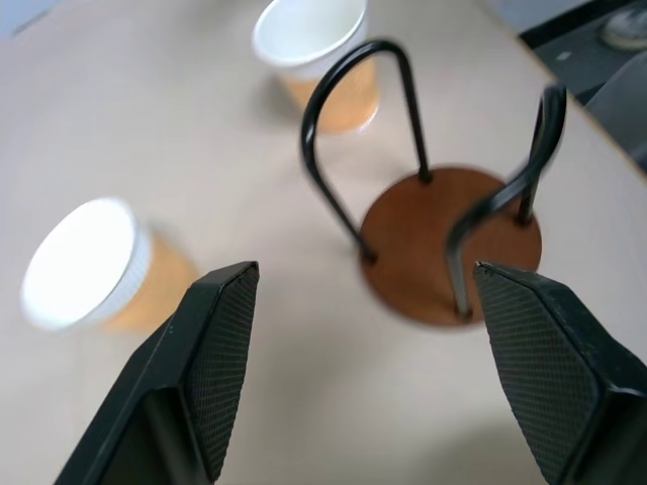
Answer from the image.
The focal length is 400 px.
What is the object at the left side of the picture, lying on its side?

A paper cup

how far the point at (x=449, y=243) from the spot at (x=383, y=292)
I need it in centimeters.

12.0 cm

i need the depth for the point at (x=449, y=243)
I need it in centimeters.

13.0 cm

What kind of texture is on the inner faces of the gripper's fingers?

A fine, ridged grid-like texture

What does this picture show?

A gripper's two black jaws reach over a pale table holding two paper cups and a round brown wooden disc with black metal loops sticking up from it.

